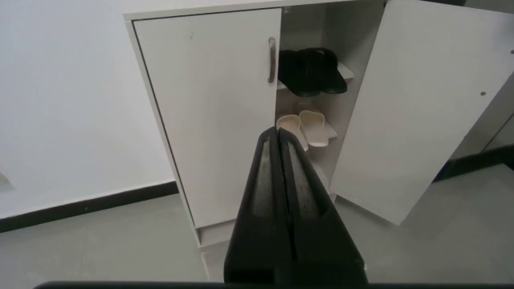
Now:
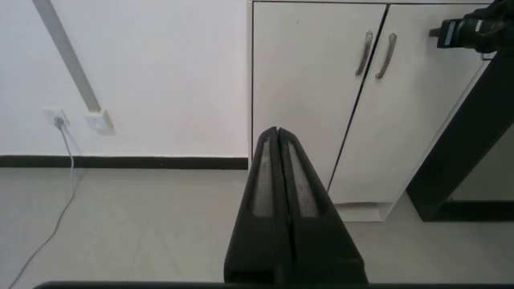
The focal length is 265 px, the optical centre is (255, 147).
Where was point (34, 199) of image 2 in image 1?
out of view
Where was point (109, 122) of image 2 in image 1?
[2, 177]
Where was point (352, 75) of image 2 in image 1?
[264, 83]
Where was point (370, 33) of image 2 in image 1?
[272, 38]
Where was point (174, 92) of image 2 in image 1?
[78, 128]
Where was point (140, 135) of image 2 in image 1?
[48, 182]
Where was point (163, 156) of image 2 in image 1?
[84, 199]
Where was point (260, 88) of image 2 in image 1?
[167, 115]
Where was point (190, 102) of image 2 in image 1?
[101, 135]
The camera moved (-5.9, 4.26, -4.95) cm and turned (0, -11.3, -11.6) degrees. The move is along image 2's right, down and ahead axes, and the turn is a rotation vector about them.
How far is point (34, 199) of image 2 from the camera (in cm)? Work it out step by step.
Match in image 1: out of view, so can't triangulate
Estimated depth ~ 103.1 cm
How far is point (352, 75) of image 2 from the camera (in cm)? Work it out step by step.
Match in image 1: (264, 83)
Lens distortion: small
Without the rotation = (264, 83) rotated by (0, 11.3, 11.6) degrees = (330, 90)
Disparity in x = 330 - 352 = -22 px
Pixels from centre = 330 - 255 = 75 px
Depth = (focal length * move right - pixels from centre * move ahead) / disparity = (265 * (-5.9) - 75 * (-4.95)) / (-22) = (-1563.5 - (-371.25)) / (-22) = -1192.25 / (-22) = 54.2 cm
